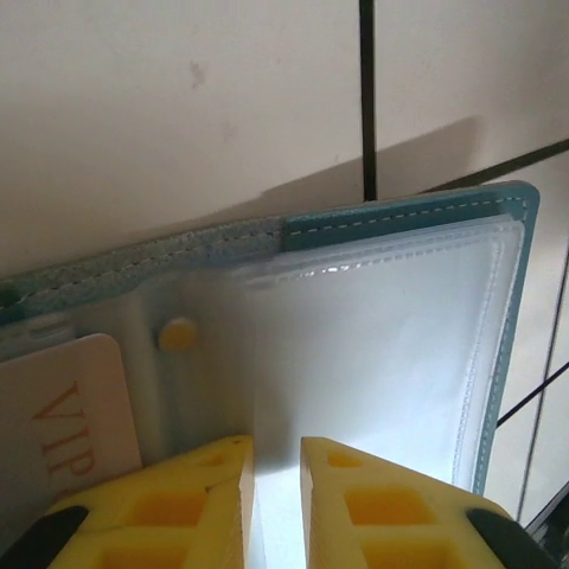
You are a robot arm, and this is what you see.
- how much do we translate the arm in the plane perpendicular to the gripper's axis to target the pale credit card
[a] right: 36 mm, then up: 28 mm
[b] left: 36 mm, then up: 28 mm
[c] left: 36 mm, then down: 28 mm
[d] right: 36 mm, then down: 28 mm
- [b]
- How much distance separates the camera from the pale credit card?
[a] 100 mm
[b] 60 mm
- [b]
